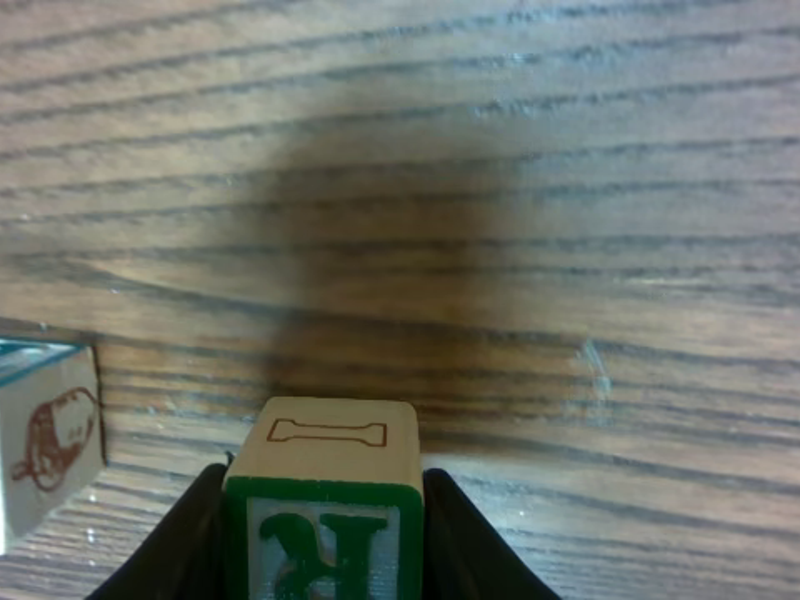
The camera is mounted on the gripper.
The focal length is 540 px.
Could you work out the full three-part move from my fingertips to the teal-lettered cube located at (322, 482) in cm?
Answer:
left: 0.2, up: 1.6, back: 1.3
